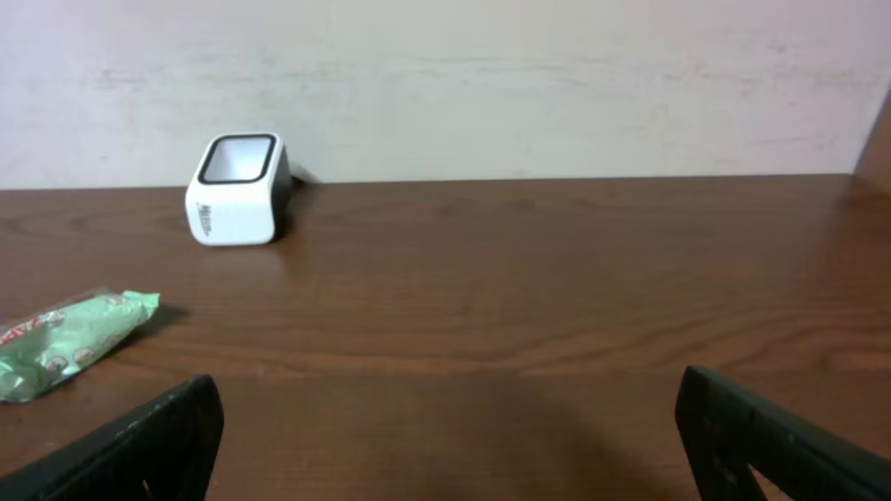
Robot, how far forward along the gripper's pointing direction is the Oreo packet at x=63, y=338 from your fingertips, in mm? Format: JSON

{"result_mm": 189}

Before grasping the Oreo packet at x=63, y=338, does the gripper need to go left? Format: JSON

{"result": true}

